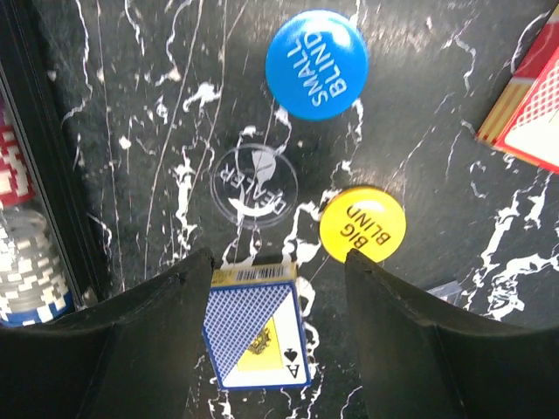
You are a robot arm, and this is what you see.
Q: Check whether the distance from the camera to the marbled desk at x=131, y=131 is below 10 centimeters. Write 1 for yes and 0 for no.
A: 0
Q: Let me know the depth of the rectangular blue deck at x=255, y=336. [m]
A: 0.221 meters
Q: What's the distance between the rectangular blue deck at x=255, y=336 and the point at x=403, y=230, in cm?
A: 11.5 centimeters
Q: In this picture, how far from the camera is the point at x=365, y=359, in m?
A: 0.111 meters
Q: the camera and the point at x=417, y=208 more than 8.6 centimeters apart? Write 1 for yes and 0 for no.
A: 1
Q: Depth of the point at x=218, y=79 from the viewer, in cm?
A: 17.6 centimeters
